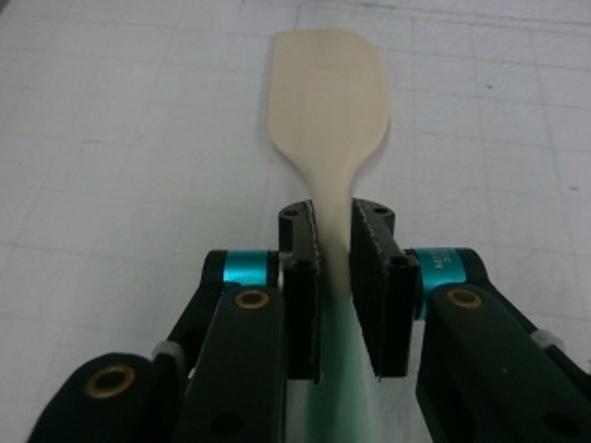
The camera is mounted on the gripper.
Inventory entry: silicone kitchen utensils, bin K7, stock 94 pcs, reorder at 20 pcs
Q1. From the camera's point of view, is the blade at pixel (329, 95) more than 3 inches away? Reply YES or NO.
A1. YES.

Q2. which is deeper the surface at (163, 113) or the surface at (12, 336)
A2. The surface at (163, 113).

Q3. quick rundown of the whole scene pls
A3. A black two-fingered gripper with blue metallic parts is clamped on a spatula with a cream head and a pale green handle. The spatula points away from the camera over a whitish surface with faint grid lines. Nothing else is on the surface apart from a few small marks.

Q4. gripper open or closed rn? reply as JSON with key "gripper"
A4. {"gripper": "closed"}

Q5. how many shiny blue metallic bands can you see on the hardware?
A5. There are two shiny blue metallic bands.

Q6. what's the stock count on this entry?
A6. The stock count is 94 pcs.

